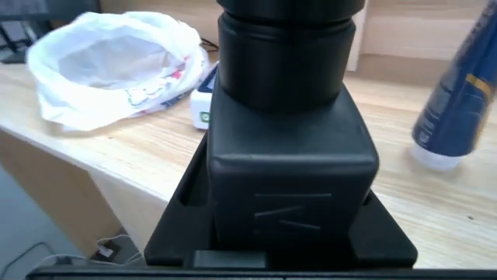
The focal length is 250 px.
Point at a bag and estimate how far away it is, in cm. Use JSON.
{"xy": [118, 64], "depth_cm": 60.8}
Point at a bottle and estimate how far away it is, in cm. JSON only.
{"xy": [449, 125], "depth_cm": 23.7}
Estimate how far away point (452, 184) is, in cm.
27.5
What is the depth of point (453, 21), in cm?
46.9
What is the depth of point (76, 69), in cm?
53.6
